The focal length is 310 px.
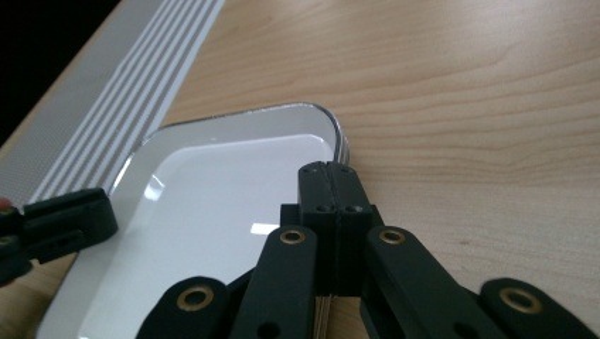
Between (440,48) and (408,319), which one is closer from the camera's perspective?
(408,319)

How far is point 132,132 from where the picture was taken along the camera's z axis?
11.38 inches

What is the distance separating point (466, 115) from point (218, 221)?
143 millimetres

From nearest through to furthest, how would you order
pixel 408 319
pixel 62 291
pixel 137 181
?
pixel 408 319, pixel 62 291, pixel 137 181

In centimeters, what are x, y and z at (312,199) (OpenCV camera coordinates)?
(0.3, 0.8, 8.2)

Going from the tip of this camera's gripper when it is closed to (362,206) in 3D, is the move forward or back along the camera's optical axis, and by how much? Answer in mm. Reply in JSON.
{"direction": "back", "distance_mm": 35}

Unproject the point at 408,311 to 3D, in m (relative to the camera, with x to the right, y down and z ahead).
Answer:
(0.018, 0.024, 0.052)

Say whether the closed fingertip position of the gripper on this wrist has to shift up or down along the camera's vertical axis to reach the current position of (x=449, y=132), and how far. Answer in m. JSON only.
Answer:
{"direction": "up", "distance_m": 0.025}

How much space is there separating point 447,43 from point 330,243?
16.0cm

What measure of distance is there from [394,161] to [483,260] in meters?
0.06

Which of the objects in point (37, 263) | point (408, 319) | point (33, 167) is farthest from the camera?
point (33, 167)

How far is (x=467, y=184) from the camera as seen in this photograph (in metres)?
0.13

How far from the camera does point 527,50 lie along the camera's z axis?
155mm

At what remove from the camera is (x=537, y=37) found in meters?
0.16

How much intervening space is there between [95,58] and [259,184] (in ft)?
1.44

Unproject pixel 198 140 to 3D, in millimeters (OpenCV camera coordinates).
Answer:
(-69, -20, 212)

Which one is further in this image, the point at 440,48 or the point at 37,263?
the point at 37,263

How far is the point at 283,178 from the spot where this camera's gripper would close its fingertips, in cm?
6.2

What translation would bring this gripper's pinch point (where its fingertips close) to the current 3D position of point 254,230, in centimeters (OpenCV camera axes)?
(-3.3, 2.6, 5.0)

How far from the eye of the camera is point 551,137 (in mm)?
129

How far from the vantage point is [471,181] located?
0.439 ft

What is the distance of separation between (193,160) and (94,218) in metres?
0.07

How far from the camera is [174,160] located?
0.22m

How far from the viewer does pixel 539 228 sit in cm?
11.4

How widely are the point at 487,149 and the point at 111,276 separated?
0.719 feet

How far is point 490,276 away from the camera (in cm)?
11.3

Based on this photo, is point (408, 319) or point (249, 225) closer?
point (408, 319)
